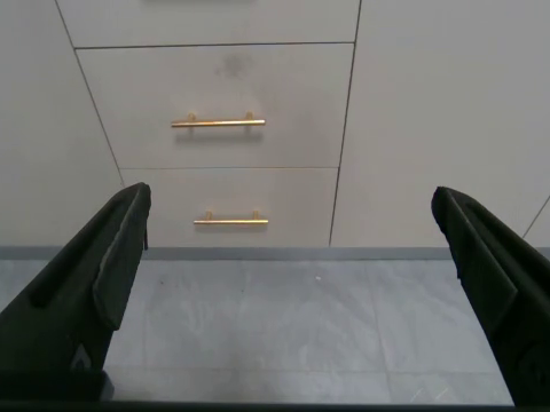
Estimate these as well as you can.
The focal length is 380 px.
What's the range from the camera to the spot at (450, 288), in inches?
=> Roughly 33.0in.
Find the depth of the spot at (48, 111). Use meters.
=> Roughly 0.601m.
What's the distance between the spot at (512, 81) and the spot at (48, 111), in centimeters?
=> Roughly 73.9cm.
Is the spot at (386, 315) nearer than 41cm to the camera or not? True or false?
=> False.
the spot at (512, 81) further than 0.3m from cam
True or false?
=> True.
